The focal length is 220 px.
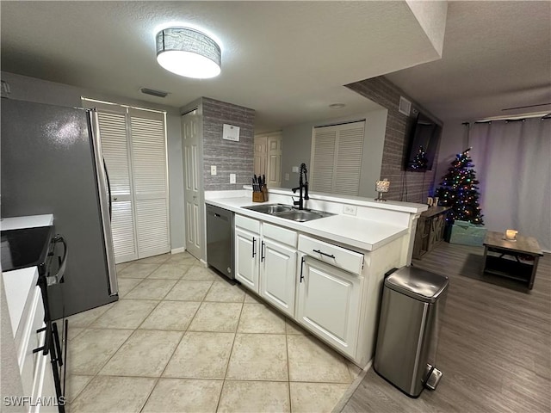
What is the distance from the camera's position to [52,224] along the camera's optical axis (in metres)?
1.67

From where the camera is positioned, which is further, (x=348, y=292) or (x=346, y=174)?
(x=346, y=174)

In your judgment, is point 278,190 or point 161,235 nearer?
point 278,190

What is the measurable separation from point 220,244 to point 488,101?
14.5 ft

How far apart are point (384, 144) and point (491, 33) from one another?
1.41 metres

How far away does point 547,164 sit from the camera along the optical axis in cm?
394

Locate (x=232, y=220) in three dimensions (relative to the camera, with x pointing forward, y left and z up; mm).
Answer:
(2336, 454, -148)

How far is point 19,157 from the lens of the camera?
1.60 m

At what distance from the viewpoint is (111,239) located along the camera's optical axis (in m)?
2.04

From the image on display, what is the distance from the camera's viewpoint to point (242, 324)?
1.90 m

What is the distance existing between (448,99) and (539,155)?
2.28 m

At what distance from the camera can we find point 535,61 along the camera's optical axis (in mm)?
2180

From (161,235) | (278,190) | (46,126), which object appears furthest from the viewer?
(161,235)

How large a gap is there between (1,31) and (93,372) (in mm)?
2215

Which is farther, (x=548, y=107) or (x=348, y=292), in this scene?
(x=548, y=107)

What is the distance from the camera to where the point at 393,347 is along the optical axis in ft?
4.46

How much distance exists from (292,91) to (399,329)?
2.28 meters

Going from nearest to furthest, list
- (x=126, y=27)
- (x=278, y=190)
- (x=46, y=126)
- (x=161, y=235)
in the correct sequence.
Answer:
1. (x=126, y=27)
2. (x=46, y=126)
3. (x=278, y=190)
4. (x=161, y=235)

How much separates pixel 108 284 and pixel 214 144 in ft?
5.99

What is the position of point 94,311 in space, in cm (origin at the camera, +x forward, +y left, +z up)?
(200, 162, -94)

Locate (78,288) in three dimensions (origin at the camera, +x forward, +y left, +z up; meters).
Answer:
(1.94, 1.71, -0.71)

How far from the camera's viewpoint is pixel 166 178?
3.13 meters

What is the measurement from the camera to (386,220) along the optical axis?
1755 millimetres
